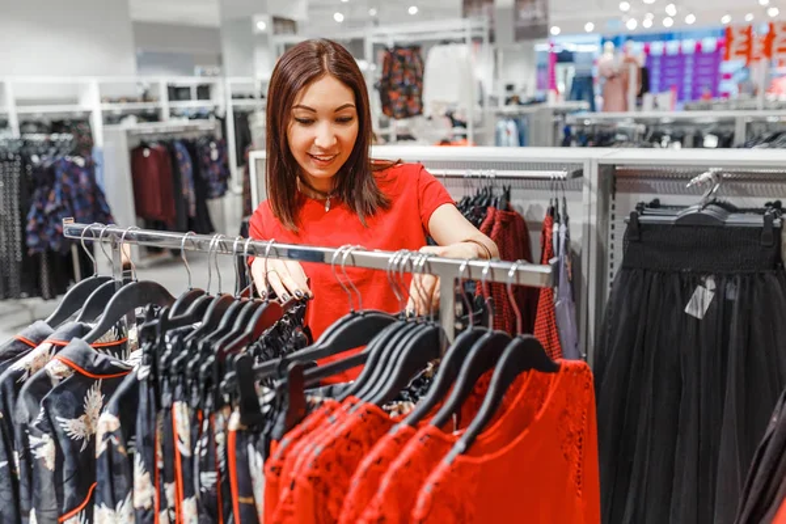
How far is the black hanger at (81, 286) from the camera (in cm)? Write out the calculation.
Opposite edges: (72, 217), (53, 327)
Actual span ≈ 21.8 cm
Span in the image = √((72 − 53)² + (327 − 217)²) = 112 px
Focal length ≈ 720 px
Distance from the camera = focal length × actual span / span in the image = 720 × 21.8 / 112 = 140.1 cm
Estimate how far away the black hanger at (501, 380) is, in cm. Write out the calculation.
Opposite edges: (445, 460), (555, 361)
Actual span ≈ 20.7 cm
Span in the image = √((555 − 445)² + (460 − 361)²) = 148 px
Distance from the camera = focal length × actual span / span in the image = 720 × 20.7 / 148 = 100.7 cm
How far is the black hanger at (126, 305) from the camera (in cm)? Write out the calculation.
Opposite edges: (81, 338), (171, 294)
Actual span ≈ 17.8 cm
Span in the image = √((171 − 81)² + (338 − 294)²) = 100 px
Distance from the camera = focal length × actual span / span in the image = 720 × 17.8 / 100 = 128.2 cm
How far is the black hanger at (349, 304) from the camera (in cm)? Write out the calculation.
Opposite edges: (265, 293), (407, 293)
Actual span ≈ 22.2 cm
Span in the image = 407 − 265 = 142 px
Distance from the camera = focal length × actual span / span in the image = 720 × 22.2 / 142 = 112.6 cm
